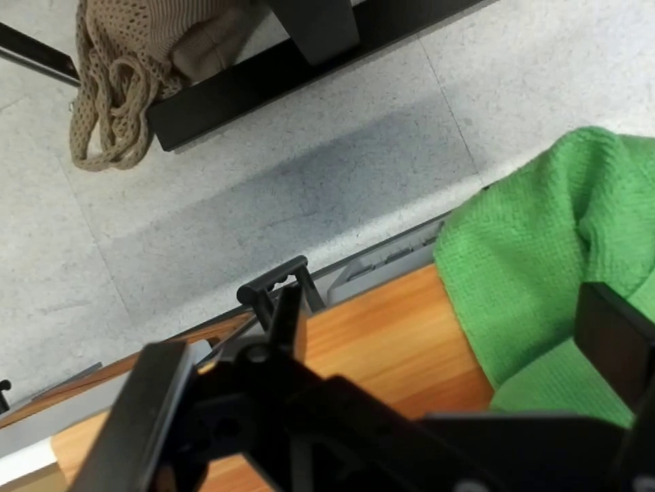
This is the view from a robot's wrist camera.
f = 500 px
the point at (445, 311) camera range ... 8 inches
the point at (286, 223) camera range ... 33 inches
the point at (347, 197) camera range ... 32 inches
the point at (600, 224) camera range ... 6 inches
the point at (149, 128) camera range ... 33 inches
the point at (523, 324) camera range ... 7 inches
